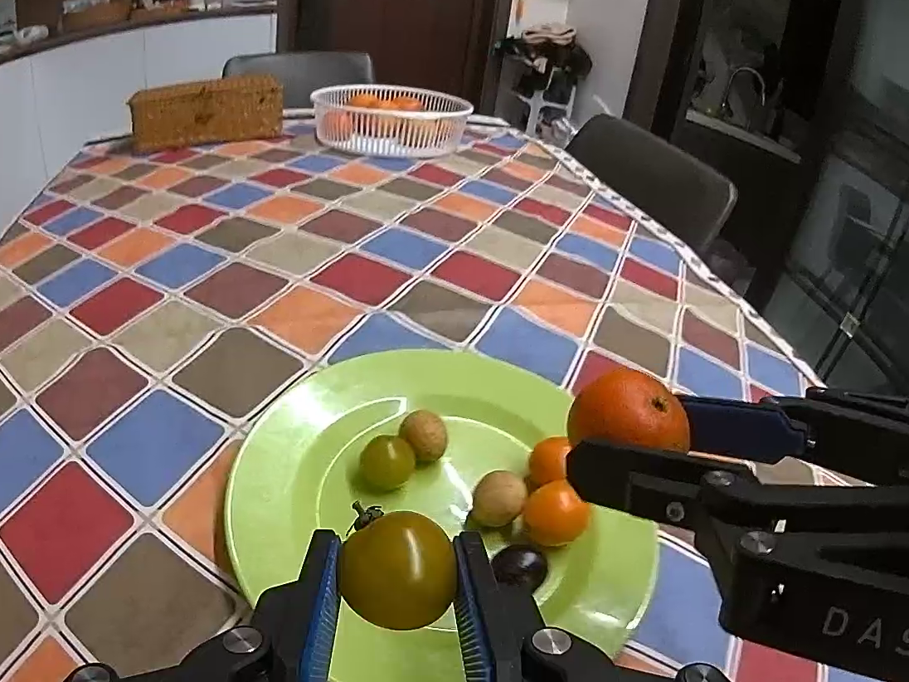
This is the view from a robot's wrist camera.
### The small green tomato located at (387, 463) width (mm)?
32 mm.

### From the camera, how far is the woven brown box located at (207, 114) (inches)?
26.8 in.

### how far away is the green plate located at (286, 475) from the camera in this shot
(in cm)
25.6 cm.

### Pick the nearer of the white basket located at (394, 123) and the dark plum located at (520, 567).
The dark plum.

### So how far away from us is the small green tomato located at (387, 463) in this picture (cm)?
25.6 cm.

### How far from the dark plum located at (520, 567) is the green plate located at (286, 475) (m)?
0.124 m.

